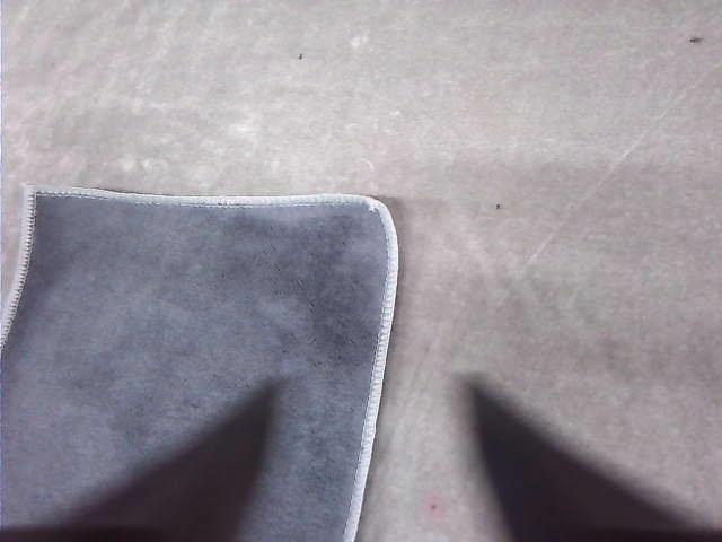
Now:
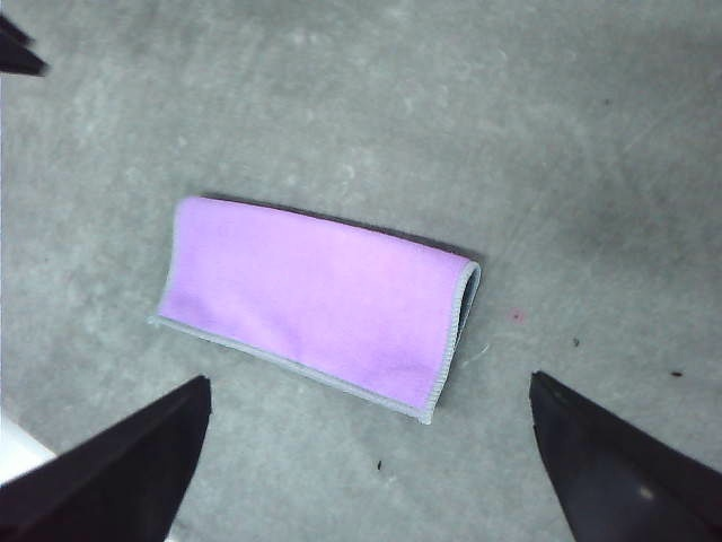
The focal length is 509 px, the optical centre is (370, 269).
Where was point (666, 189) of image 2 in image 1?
[591, 304]
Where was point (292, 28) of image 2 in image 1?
[121, 155]
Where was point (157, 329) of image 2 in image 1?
out of view
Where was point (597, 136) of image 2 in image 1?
[494, 247]
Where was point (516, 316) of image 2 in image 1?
[433, 507]
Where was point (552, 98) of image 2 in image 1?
[433, 208]
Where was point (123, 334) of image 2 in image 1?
out of view
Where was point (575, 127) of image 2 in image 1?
[467, 238]
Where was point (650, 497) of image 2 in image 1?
on the gripper
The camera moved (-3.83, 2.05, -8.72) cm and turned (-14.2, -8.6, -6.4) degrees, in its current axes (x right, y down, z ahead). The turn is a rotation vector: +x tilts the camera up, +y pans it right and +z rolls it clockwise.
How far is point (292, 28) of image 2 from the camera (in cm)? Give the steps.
Match in image 1: (121, 155)
Lens distortion: small
Corrected for the turn = (121, 155) rotated by (14.2, 8.6, 6.4) degrees = (213, -1)
Disparity in x = 213 - 292 = -79 px
Pixels from centre = 213 - 370 = -157 px
Depth = (focal length · move right - pixels from centre · move ahead) / disparity = (509 · (-3.83) - (-157) · (-8.72)) / (-79) = (-1949.47 - 1369.04) / (-79) = -3318.51 / (-79) = 42.0 cm
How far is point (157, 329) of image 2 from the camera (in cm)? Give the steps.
Match in image 1: out of view, so can't triangulate
Estimated depth ≈ 43.5 cm
